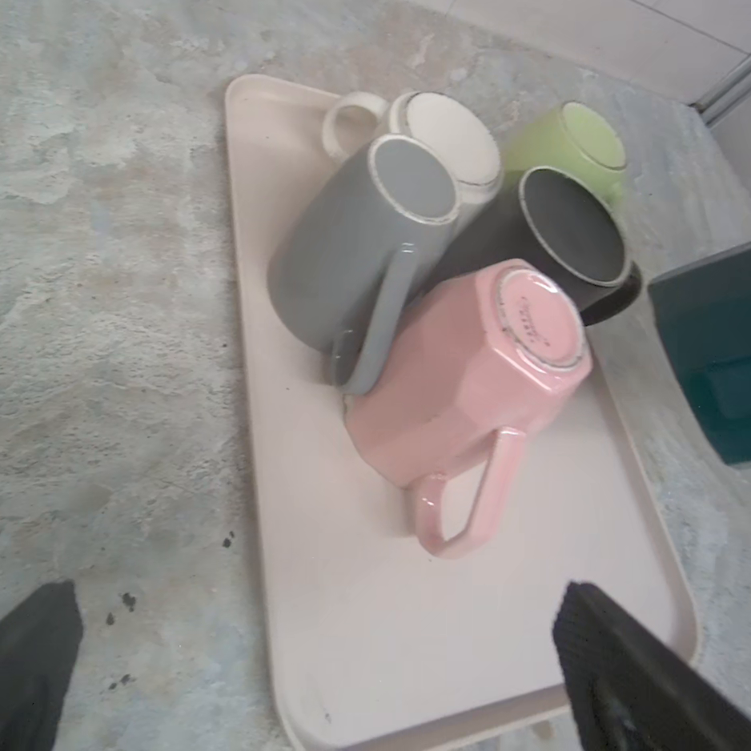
**Would pulling the grey mug at <368, 238> toward the black mug at <544, 222> mean dragging it to the left in the image?**
no

**To make the black mug at <544, 222> bump the grey mug at <368, 238> by a sideways shove, should the shove go rightward or leftward, as the camera sees it?**
leftward

